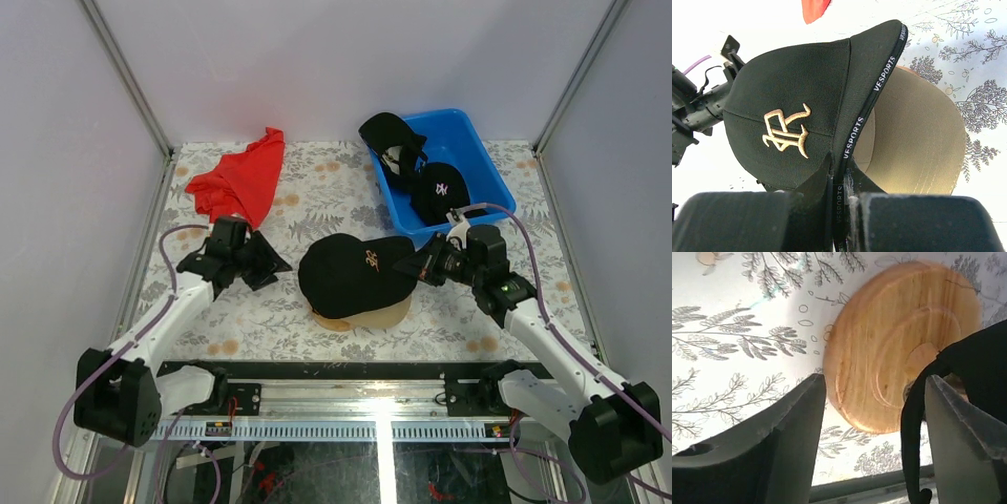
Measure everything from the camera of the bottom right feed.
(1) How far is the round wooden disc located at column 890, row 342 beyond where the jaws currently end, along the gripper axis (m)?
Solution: About 0.092 m.
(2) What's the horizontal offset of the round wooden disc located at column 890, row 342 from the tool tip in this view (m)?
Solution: 0.010 m right.
